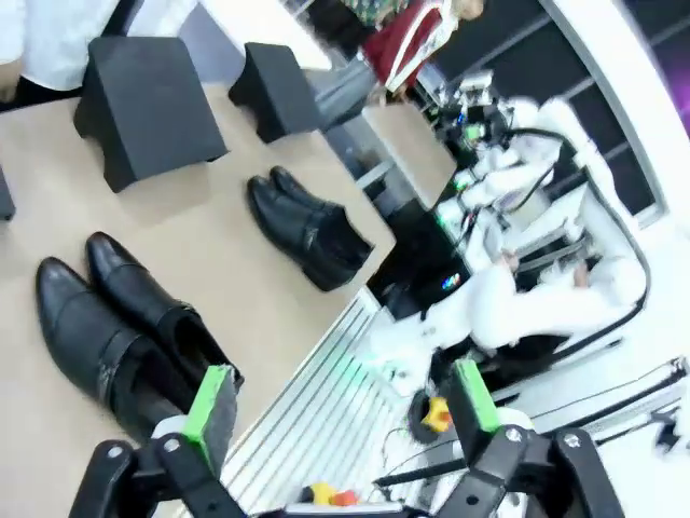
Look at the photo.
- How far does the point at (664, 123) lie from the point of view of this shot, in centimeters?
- about 328.9 cm
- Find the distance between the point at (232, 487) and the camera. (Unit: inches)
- about 22.6 in
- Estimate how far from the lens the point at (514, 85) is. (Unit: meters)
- about 3.975 m
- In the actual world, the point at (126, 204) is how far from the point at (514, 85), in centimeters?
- about 463.1 cm
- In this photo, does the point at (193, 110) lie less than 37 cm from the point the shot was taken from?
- no
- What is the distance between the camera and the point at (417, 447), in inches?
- about 39.3 in
